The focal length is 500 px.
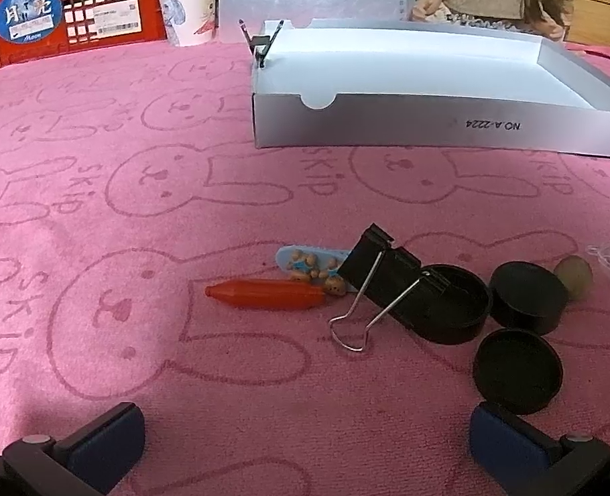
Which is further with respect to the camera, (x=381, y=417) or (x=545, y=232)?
(x=545, y=232)

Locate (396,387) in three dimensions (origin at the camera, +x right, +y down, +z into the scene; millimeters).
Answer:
(31, 47, 161)

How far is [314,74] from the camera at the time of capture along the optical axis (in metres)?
0.401

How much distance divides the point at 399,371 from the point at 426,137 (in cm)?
17.2

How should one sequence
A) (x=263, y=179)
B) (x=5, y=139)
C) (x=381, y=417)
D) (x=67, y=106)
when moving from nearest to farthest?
1. (x=381, y=417)
2. (x=263, y=179)
3. (x=5, y=139)
4. (x=67, y=106)

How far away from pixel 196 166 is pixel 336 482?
7.82 inches

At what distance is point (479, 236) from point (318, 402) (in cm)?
11.9

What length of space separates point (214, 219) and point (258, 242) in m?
0.029

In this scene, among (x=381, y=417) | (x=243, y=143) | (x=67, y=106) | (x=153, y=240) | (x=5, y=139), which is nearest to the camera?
(x=381, y=417)

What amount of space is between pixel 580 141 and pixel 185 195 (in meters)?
0.253

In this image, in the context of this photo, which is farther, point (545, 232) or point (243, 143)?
point (243, 143)

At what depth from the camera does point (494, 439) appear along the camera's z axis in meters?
0.120

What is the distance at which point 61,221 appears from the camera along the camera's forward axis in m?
0.240

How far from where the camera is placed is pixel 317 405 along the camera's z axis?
0.156 metres

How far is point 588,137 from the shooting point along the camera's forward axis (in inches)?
11.53

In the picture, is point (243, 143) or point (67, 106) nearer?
point (243, 143)

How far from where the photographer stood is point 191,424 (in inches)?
5.92

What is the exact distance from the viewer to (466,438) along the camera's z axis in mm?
145

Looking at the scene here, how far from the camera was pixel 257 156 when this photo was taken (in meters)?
0.287

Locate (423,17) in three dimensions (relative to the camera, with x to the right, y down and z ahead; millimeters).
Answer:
(130, -259, 505)

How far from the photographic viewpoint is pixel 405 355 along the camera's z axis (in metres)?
0.172

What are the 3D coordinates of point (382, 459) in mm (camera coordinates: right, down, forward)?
(23, 63, 140)
